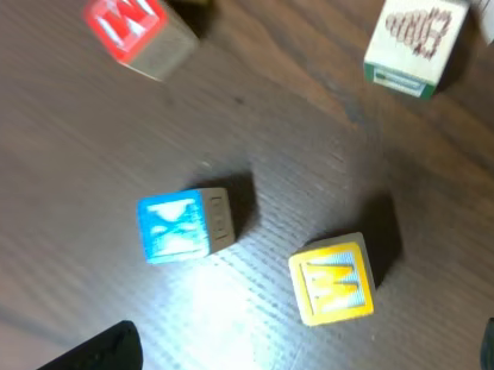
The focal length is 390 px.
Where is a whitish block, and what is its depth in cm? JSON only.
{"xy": [419, 24], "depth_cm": 14.2}
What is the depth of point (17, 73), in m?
0.214
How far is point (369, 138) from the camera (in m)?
0.179
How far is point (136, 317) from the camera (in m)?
0.210
